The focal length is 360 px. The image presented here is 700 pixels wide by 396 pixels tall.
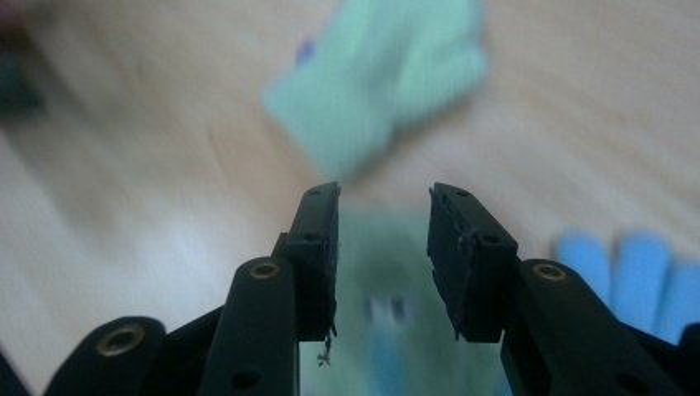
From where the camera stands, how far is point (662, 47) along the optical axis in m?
0.171

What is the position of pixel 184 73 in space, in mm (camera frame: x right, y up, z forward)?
(-84, 63, 181)

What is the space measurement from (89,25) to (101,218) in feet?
0.367

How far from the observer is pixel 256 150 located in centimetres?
16.7

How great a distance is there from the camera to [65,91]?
182 millimetres

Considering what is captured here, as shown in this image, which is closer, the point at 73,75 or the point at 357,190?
the point at 357,190

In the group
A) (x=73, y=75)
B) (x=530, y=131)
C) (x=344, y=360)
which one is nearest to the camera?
(x=344, y=360)

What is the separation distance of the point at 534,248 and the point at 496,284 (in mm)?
86

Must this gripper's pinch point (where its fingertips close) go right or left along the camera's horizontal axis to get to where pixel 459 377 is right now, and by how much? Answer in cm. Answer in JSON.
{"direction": "right", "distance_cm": 2.9}

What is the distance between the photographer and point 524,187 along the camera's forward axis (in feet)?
0.508

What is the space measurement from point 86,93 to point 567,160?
234mm

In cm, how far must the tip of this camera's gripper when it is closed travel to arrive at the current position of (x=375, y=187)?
4.8

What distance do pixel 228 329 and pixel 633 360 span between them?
0.190ft

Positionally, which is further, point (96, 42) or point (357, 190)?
point (96, 42)

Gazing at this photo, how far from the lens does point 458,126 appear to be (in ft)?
0.542

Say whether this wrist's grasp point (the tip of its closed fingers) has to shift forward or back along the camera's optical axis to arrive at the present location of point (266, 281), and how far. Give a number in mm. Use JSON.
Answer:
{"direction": "back", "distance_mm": 48}

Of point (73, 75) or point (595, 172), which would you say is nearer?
point (595, 172)

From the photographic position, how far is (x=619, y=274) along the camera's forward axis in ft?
0.464

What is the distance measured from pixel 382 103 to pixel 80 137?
0.488 ft

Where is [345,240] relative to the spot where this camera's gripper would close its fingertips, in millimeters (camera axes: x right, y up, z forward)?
(-10, -11, 40)

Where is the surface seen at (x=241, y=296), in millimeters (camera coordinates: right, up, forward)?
(-18, -17, 60)

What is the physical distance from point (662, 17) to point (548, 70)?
2.55 inches

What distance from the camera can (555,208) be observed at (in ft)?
0.497

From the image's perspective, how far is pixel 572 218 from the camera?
0.150m

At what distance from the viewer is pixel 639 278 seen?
0.141 m

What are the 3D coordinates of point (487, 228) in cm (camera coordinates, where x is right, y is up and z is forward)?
(3.0, -0.7, 7.7)

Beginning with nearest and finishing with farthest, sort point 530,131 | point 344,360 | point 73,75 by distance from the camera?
point 344,360 < point 530,131 < point 73,75
